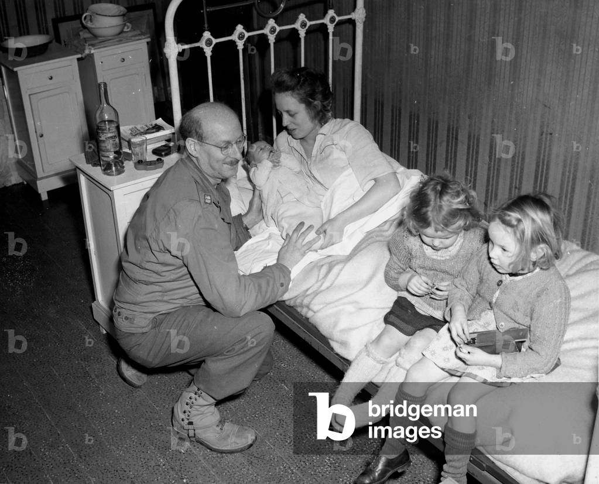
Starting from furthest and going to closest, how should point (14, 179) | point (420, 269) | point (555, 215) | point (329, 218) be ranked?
point (14, 179)
point (329, 218)
point (420, 269)
point (555, 215)

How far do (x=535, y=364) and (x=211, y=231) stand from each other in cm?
101

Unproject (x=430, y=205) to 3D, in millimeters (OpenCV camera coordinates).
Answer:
(363, -103, 1940)

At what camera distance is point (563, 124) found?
273cm

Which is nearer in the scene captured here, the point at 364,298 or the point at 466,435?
the point at 466,435

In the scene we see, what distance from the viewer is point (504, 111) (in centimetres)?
292

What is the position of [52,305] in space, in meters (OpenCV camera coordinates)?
(-1.13, 0.29, 3.19)

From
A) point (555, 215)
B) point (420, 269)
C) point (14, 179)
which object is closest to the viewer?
point (555, 215)

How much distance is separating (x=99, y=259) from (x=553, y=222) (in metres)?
1.88

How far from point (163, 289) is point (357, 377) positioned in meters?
0.70

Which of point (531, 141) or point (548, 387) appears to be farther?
point (531, 141)

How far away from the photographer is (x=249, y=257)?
2.56m

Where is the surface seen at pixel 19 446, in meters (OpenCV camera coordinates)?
(-0.97, 0.71, 2.41)

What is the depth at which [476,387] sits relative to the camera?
6.16 ft

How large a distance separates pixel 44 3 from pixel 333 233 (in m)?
3.15

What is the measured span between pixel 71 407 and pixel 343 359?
1.07 m

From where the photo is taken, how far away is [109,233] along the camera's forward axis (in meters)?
2.76

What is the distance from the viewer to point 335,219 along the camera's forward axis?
2.54 m

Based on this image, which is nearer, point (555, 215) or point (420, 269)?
point (555, 215)

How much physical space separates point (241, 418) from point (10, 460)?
79 cm

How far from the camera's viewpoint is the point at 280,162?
2717 mm

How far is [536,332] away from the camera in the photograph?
1.80 metres

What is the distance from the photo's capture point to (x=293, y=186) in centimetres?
265
